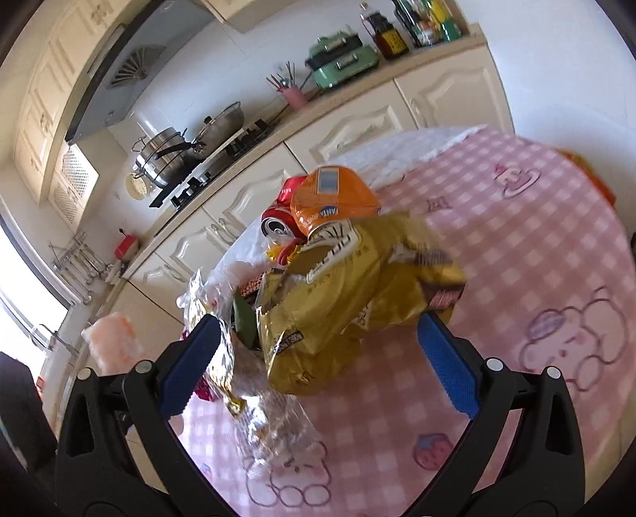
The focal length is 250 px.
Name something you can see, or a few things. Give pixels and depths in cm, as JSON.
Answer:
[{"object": "gold snack packet", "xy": [338, 302], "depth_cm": 10.9}, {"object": "orange can", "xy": [334, 199], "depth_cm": 25.1}]

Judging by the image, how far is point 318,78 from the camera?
0.76 metres

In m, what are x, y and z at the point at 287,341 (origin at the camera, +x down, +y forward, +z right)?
(0.047, 0.114, -0.016)

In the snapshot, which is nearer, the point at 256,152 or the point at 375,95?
the point at 375,95

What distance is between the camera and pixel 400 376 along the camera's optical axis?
0.14 m

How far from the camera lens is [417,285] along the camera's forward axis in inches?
4.30

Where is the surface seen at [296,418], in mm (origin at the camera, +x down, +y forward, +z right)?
(118, 136, -16)

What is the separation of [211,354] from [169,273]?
4.043ft

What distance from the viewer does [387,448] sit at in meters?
0.10

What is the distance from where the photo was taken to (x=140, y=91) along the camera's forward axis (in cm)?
94.7

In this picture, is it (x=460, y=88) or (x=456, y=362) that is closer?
(x=456, y=362)

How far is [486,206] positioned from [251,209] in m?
0.82

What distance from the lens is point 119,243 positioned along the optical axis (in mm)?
1598

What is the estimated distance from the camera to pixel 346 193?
26.0 centimetres

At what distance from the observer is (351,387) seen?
14.8 centimetres

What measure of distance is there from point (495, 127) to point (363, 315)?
3.193 ft

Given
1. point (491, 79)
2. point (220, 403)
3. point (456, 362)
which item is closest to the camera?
point (456, 362)

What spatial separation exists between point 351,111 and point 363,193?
0.54m
